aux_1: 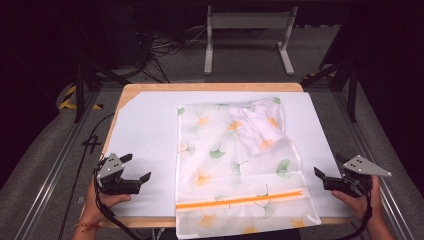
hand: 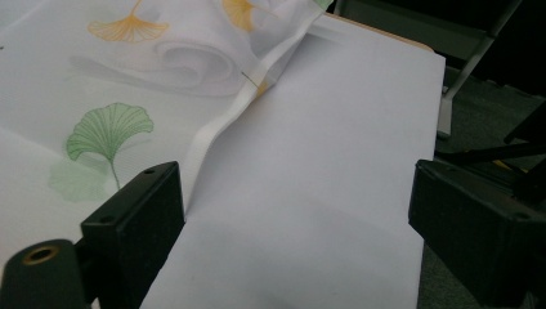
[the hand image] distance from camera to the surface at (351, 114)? Somewhere near 246 mm.
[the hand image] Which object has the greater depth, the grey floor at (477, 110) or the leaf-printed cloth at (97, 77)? I think the grey floor.
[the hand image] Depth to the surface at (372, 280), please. It's about 150 mm away.
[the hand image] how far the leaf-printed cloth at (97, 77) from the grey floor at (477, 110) Best guess: 1848 mm.
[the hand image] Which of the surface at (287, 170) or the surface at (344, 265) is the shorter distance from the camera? Closer: the surface at (344, 265)
